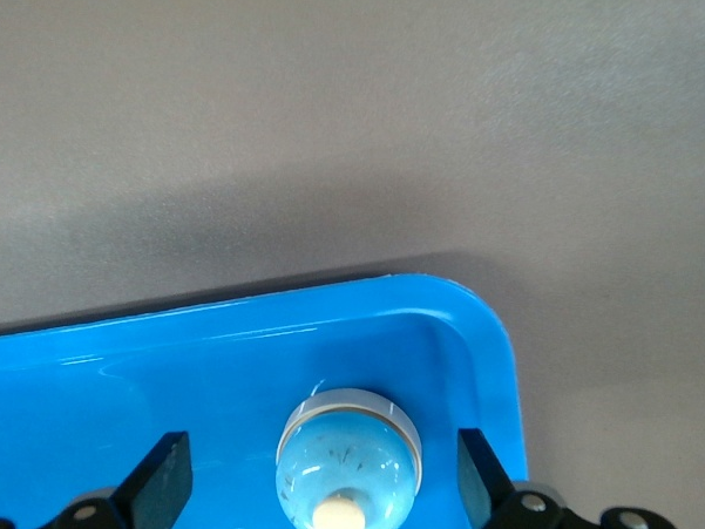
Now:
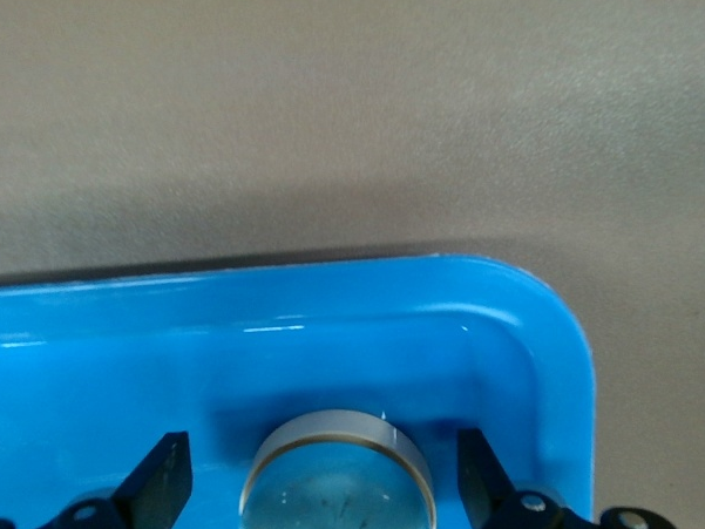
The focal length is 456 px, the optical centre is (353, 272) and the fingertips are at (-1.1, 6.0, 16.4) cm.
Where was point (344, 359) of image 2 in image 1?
[340, 351]
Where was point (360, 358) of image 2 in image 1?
[352, 349]
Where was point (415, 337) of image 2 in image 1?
[391, 331]
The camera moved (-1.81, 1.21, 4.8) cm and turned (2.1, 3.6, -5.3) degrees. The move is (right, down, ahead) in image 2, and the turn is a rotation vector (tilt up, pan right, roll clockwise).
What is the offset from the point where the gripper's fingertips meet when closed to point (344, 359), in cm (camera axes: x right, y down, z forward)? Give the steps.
Same point in image 1: (340, 351)
Lens distortion: small
Without the rotation = (340, 351) rotated by (-2.1, -3.6, 5.3) degrees = (303, 366)
Parallax in x = 303 - 344 = -41 px
Pixels from centre = 303 - 353 = -50 px
Depth = (focal length * move right - pixels from centre * move ahead) / parallax = (456 * (-1.81) - (-50) * 4.8) / (-41) = (-825.36 - (-240)) / (-41) = -585.36 / (-41) = 14.3 cm
Right of the camera = (x - centre x) * depth / focal length = (344 - 353) * 14.3 / 456 = -0.3 cm
Down from the camera = (y - centre y) * depth / focal length = (359 - 272) * 14.3 / 456 = 2.7 cm
From the fingertips = (right, down, depth) - fingertips = (-0.3, 2.7, 14.3) - (-1.1, 6.0, 16.4) = (0.8, -3.3, -2.1) cm
Would closing now pinch that exact spot? no
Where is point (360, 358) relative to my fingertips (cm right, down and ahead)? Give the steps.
Same point in image 1: (352, 349)
Lens distortion: small
Without the rotation = (352, 349) rotated by (-2.1, -3.6, 5.3) degrees = (315, 365)
Parallax in x = 315 - 360 = -45 px
Pixels from centre = 315 - 353 = -38 px
Depth = (focal length * move right - pixels from centre * move ahead) / parallax = (456 * (-1.81) - (-38) * 4.8) / (-45) = (-825.36 - (-182.4)) / (-45) = -642.96 / (-45) = 14.3 cm
Right of the camera = (x - centre x) * depth / focal length = (360 - 353) * 14.3 / 456 = 0.2 cm
Down from the camera = (y - centre y) * depth / focal length = (358 - 272) * 14.3 / 456 = 2.7 cm
From the fingertips = (right, down, depth) - fingertips = (0.2, 2.7, 14.3) - (-1.1, 6.0, 16.4) = (1.3, -3.3, -2.1) cm
Would closing now pinch that exact spot? no
